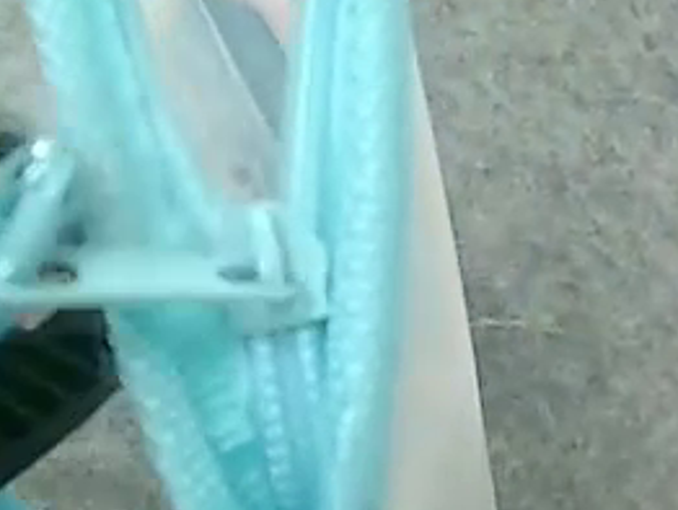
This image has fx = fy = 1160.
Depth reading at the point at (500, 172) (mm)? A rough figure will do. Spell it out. three hundred thirty-eight millimetres
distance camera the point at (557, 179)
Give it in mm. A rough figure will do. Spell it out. three hundred forty-two millimetres
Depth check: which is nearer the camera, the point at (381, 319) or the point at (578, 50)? the point at (381, 319)
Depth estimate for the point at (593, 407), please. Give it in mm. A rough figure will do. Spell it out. three hundred seven millimetres
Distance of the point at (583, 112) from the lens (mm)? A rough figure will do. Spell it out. three hundred fifty-seven millimetres
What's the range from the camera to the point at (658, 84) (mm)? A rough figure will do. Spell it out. three hundred seventy-two millimetres
